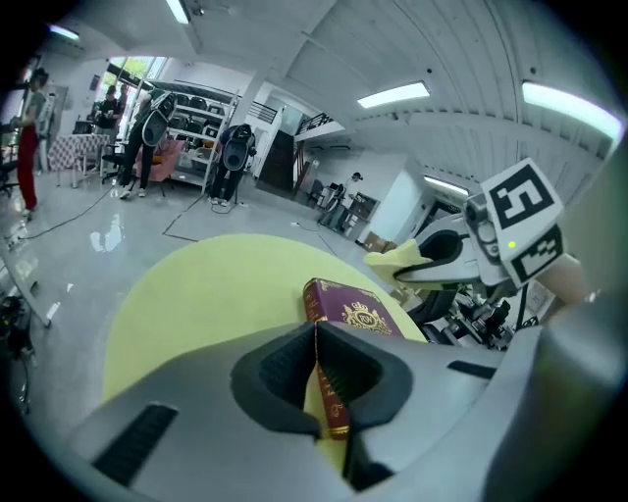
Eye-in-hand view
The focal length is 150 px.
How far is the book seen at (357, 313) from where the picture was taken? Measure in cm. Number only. 22.0
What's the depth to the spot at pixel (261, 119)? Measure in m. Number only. 3.521
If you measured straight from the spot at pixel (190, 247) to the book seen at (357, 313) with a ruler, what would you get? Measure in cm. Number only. 30.9
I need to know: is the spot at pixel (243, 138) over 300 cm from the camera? No
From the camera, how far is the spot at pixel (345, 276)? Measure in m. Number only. 0.404
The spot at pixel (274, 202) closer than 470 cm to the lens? Yes
